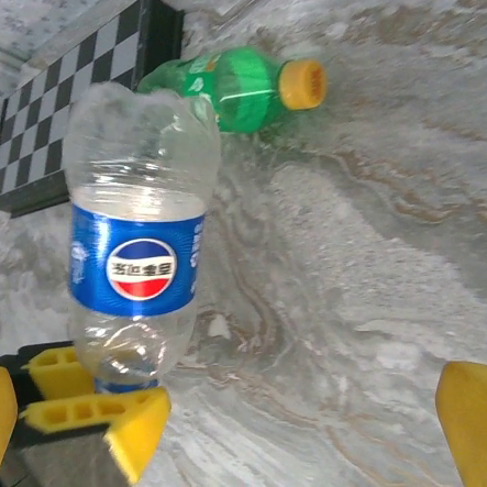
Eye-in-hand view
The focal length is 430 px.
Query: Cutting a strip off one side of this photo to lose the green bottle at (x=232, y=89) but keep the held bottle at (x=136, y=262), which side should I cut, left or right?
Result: right
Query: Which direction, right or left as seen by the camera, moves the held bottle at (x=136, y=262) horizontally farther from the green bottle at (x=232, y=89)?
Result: left
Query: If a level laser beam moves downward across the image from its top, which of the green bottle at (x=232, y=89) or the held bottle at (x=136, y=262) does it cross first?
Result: the green bottle
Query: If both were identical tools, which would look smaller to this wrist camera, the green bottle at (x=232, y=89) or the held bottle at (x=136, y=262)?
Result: the green bottle
